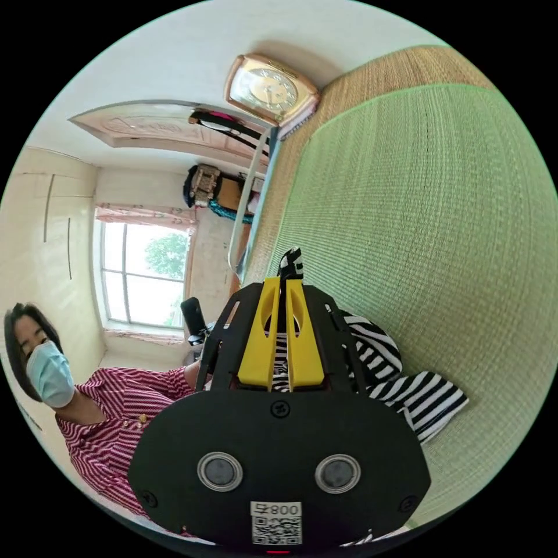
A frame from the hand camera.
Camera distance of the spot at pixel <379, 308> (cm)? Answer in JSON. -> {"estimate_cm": 23.5}
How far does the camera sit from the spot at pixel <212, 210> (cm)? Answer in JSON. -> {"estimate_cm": 260.1}
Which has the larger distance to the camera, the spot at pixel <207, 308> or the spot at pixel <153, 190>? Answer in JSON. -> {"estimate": "spot at pixel <207, 308>"}
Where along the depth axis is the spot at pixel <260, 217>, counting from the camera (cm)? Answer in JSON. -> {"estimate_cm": 83.6}
